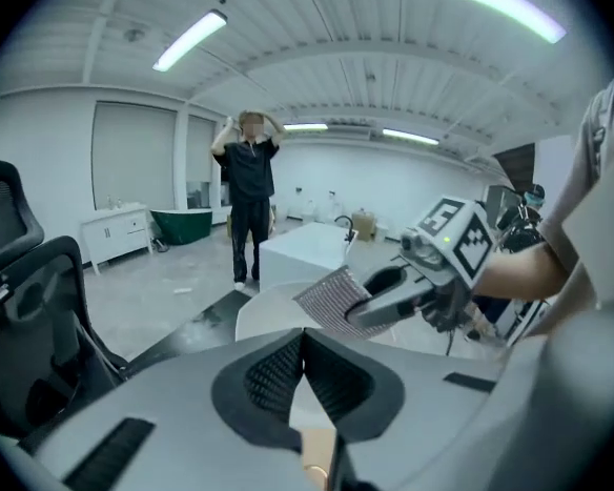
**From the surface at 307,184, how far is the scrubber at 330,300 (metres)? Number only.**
4.99

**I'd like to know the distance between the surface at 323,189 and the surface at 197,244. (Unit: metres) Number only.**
3.68

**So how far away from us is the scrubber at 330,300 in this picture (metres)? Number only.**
0.18

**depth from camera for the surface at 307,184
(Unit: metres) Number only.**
4.77

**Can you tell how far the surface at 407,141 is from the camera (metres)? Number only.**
3.41

